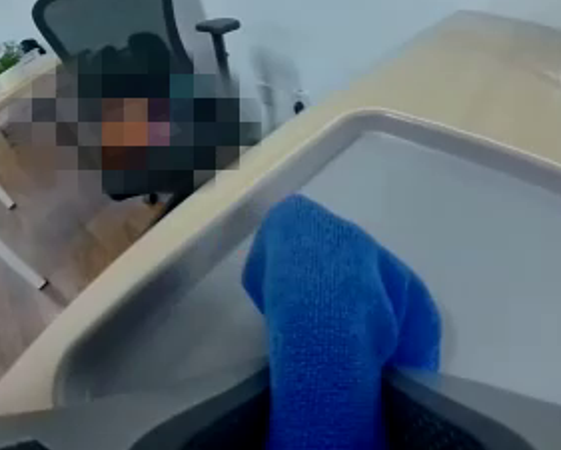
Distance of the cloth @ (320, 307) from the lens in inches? approx. 3.5in
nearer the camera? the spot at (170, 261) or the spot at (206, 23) the spot at (170, 261)
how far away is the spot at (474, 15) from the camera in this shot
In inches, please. approx. 19.6in
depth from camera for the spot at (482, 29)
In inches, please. approx. 16.5in
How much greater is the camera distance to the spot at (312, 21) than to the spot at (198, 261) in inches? approx. 27.2in
